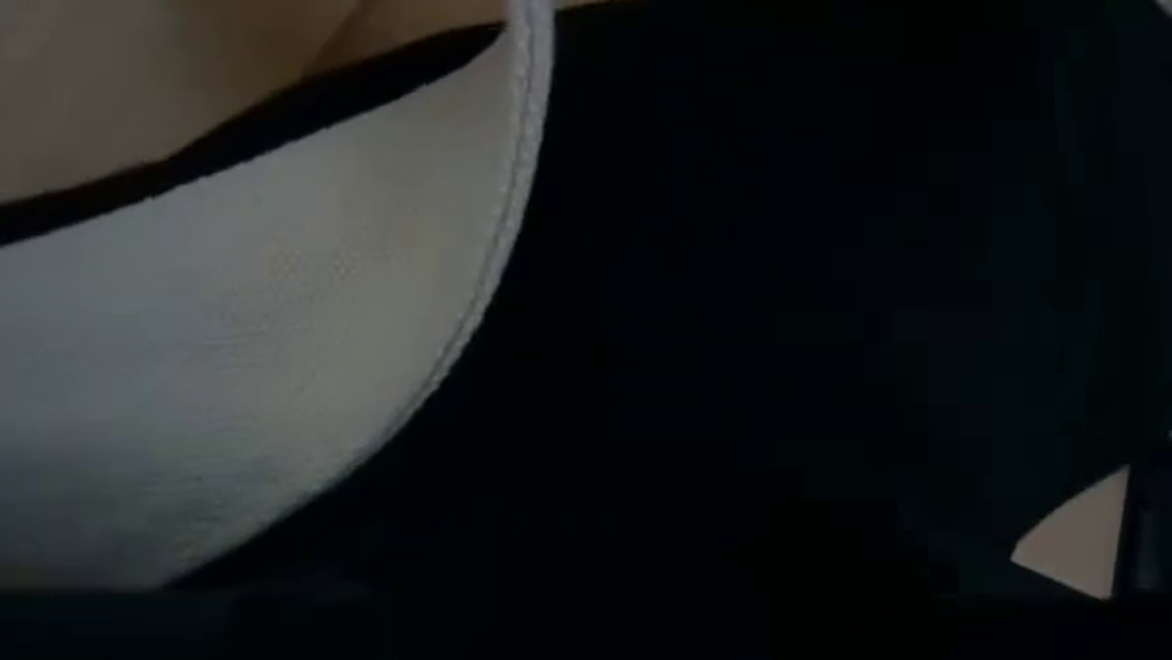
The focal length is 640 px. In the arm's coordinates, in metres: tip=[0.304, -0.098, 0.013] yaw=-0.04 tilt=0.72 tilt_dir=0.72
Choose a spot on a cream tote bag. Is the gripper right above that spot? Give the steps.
Cream tote bag: at (218, 389)
Going straight down, the gripper lands at: (561, 463)
Error right in the picture ≈ -0.061 m
Error up in the picture ≈ 0.013 m
Picture right, in the arm's axes = (cos(yaw), sin(yaw)) = (cos(-0.04), sin(-0.04)) = (0.999, -0.040)
Picture up, in the arm's axes = (-sin(yaw), cos(yaw)) = (0.040, 0.999)
Move = error right × picture right + error up × picture up = -0.061 × (0.999, -0.040) + 0.013 × (0.040, 0.999) = (-0.060, 0.015) m
New position = tip + move = (0.304, -0.098) + (-0.060, 0.015) = (0.244, -0.083) m
Length of the move = √((-0.060)² + 0.015²) = 0.062 m
Lined up (within 0.02 m)? 0.062 ≥ 0.02, so no
